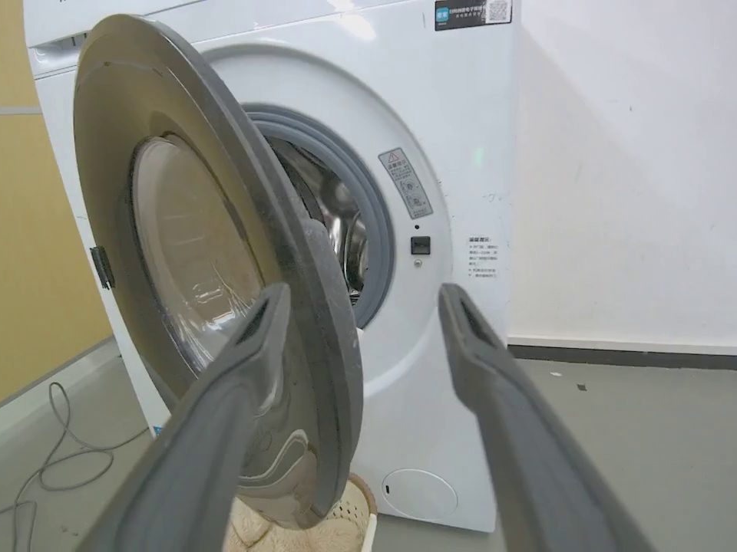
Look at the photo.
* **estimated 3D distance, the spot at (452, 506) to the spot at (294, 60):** 64.3 cm
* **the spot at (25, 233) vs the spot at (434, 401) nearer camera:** the spot at (434, 401)
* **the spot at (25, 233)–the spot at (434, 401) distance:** 112.7 cm
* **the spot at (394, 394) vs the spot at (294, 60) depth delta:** 10.9 cm
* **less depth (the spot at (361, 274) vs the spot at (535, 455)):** the spot at (535, 455)
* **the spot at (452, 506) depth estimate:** 57.0 cm
